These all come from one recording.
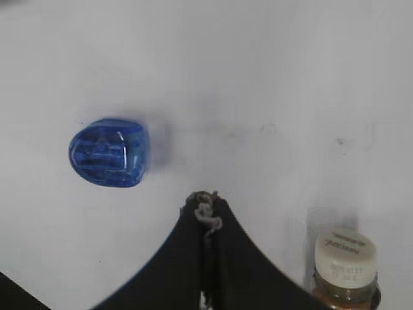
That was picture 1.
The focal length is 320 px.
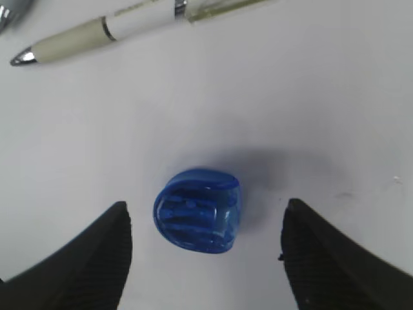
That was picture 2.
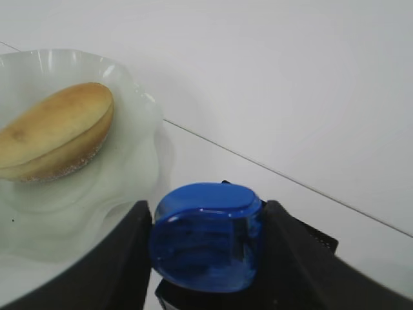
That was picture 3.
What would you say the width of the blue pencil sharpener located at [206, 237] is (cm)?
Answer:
3.7
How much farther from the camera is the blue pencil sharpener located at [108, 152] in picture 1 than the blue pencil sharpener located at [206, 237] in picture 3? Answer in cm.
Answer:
7.0
